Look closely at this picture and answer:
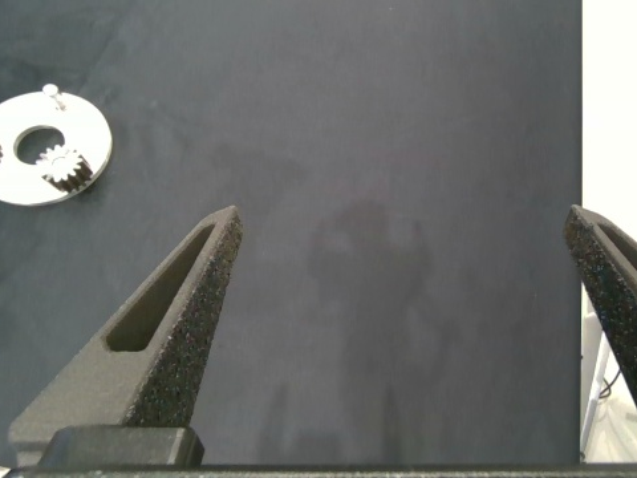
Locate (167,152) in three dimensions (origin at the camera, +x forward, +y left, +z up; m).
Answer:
(0.508, 0.169, 0.099)

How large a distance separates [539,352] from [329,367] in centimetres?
22.3

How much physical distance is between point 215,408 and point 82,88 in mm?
400

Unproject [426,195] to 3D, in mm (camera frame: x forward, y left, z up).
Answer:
(498, -128, 51)

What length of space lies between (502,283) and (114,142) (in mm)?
463

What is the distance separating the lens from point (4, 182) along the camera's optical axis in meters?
0.477

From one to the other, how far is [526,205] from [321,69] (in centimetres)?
30.9

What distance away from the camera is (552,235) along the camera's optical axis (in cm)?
48.3

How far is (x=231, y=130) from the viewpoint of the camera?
52.0 cm

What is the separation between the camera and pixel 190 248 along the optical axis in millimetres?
108

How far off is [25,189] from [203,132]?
188 millimetres

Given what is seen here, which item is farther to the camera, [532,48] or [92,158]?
[532,48]

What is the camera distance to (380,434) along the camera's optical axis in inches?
16.02

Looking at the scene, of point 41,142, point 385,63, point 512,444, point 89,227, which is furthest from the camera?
point 385,63

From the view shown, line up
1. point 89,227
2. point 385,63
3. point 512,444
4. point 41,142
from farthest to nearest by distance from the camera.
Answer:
1. point 385,63
2. point 41,142
3. point 89,227
4. point 512,444

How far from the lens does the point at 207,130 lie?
519 millimetres

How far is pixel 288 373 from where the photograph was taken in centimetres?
42.5

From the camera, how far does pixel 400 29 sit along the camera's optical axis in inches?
23.11

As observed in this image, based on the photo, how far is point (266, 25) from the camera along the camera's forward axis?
57.9 centimetres

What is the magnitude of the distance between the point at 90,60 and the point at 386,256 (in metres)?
0.430

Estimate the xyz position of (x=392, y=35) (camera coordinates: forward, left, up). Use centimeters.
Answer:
(58.3, -10.2, 28.0)

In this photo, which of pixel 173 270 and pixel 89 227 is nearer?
pixel 173 270
